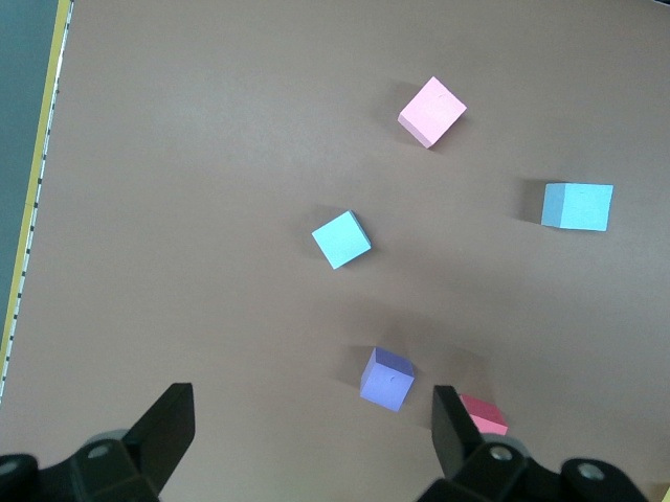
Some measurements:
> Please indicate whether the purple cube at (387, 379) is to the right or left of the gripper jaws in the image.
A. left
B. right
B
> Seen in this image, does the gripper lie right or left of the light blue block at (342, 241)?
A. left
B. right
A
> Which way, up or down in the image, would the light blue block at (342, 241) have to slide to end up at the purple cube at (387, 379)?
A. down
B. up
A
